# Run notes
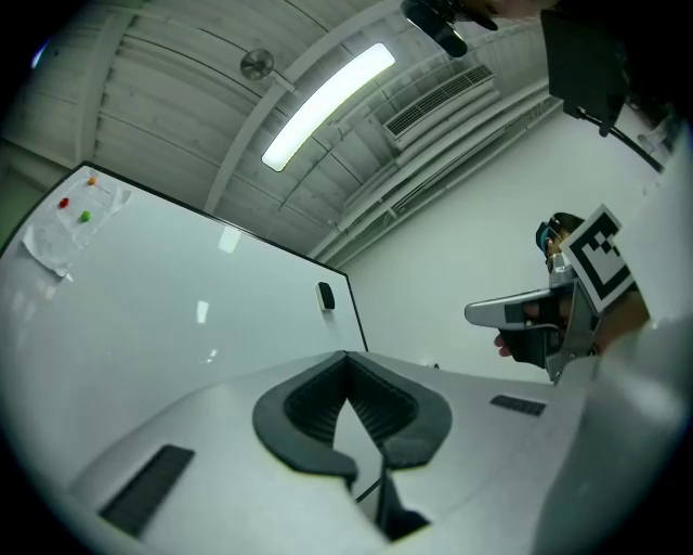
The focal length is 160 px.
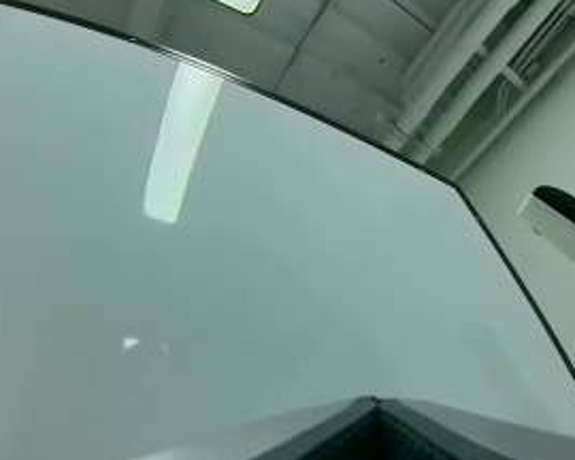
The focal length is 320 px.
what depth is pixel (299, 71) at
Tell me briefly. Close to 5.1 ft.
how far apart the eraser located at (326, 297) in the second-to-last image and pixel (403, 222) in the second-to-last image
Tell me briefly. Estimated: 5.2 ft.
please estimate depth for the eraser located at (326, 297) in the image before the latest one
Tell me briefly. Approximately 2.0 ft.
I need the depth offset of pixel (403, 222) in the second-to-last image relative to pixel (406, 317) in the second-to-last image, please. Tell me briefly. Around 1.1 ft deeper.
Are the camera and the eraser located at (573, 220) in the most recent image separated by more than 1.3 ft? no
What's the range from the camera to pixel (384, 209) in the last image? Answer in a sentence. That's 1.1 ft.
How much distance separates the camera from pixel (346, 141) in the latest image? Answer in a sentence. It's 1.4 ft away.
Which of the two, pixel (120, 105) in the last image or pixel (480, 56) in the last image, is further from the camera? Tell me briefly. Probably pixel (480, 56) in the last image.
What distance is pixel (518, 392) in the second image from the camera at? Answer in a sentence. The depth is 0.7 ft.
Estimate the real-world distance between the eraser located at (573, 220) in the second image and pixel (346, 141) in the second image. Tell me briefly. Roughly 1.0 ft.
